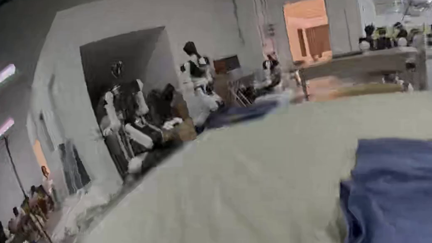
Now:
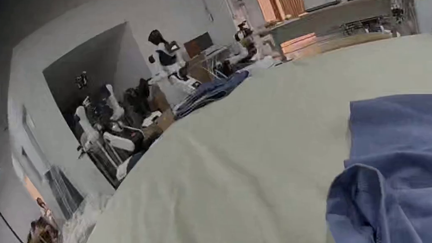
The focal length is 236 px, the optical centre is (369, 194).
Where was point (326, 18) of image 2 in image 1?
[348, 65]
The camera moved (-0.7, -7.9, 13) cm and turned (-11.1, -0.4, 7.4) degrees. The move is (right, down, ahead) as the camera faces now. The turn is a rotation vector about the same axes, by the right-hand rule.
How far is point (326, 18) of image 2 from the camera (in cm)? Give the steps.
Same point in image 1: (348, 65)
Lens distortion: too large to triangulate
Depth ≈ 106.7 cm
